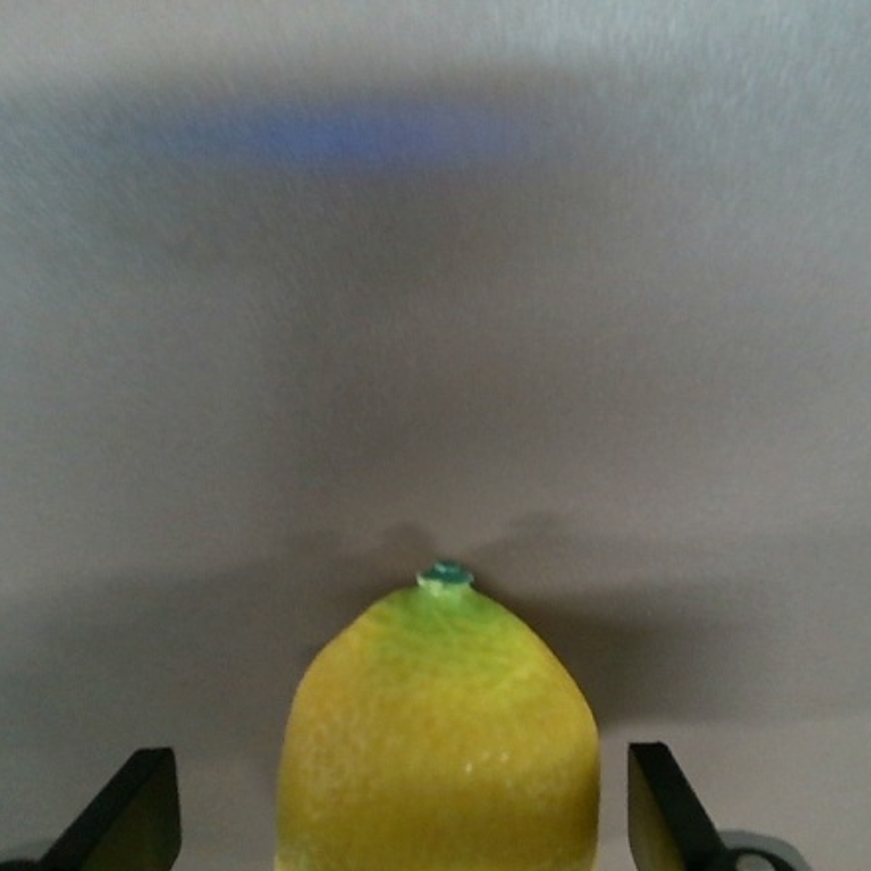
Operator: Tell me the sideways distance I'd have to cover to line up with the lemon at <441, 773>.
Robot: Right: 0.3 in
